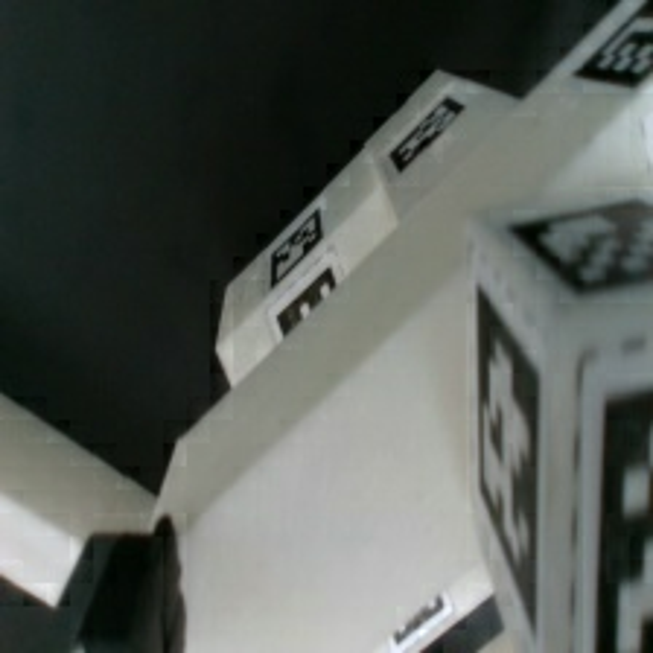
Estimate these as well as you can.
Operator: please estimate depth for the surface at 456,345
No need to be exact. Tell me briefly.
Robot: About 9 centimetres from the camera.
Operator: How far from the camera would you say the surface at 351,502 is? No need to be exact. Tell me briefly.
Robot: About 10 centimetres from the camera.
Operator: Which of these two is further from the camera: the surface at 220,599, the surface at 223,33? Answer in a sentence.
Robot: The surface at 223,33 is deeper.
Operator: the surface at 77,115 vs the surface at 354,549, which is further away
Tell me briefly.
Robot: Looks like the surface at 77,115.
